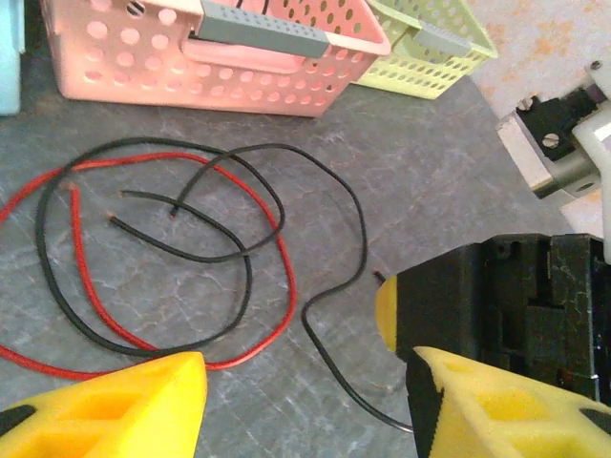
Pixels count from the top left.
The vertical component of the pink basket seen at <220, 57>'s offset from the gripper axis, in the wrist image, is 68 mm up.
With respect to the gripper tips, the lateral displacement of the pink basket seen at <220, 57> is 51 mm left.
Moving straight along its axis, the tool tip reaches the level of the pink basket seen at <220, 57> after 170 mm.
